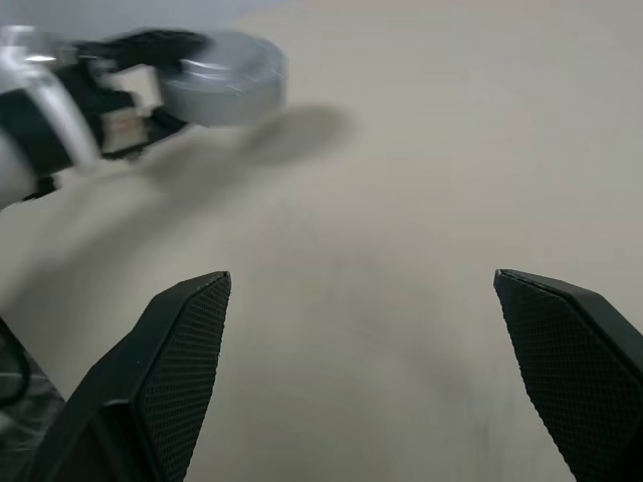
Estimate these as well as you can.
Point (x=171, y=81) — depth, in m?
roughly 0.221 m
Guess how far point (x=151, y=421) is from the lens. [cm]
roughly 5.9 cm
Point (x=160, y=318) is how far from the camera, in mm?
roughly 71 mm
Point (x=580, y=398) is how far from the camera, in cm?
roughly 7.0 cm
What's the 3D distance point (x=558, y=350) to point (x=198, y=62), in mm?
roughly 217 mm
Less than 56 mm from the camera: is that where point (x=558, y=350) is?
nope
